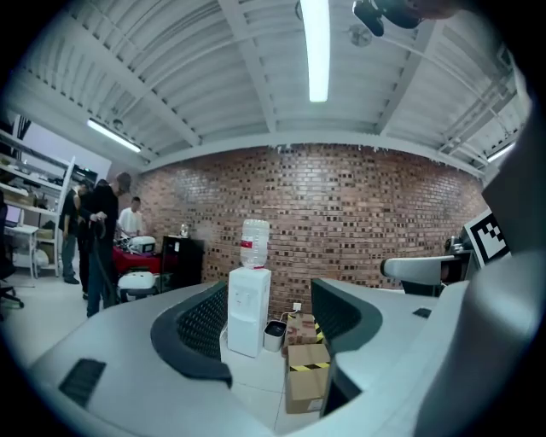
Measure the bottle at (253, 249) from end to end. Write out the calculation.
Actual size ≈ 41.7 cm
Edge pixels: (252, 267), (256, 219)
Size in pixels = √((256 − 252)² + (267 − 219)²) = 48 px
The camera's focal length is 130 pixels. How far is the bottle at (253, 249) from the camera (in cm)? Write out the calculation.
Distance = focal length × actual size / size in pixels = 130 × 41.7 / 48 = 112.9 cm
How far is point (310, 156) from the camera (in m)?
1.606
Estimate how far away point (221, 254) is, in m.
1.619
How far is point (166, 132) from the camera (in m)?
1.847
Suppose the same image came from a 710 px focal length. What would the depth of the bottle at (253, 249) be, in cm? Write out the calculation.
Distance = focal length × actual size / size in pixels = 710 × 41.7 / 48 = 616.8 cm
